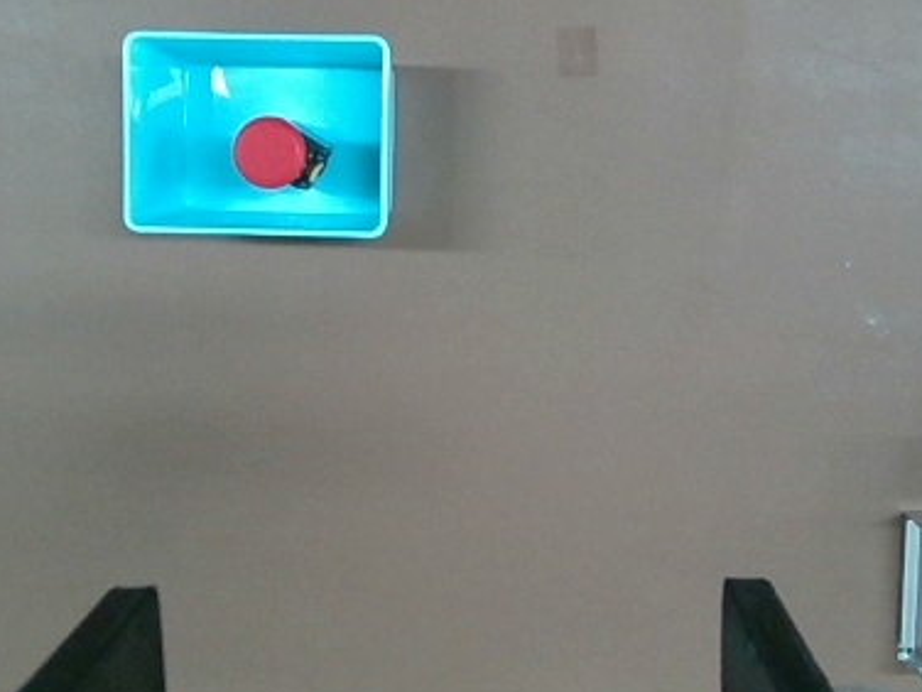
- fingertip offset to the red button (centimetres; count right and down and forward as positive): [-11.6, -8.4, 34.3]
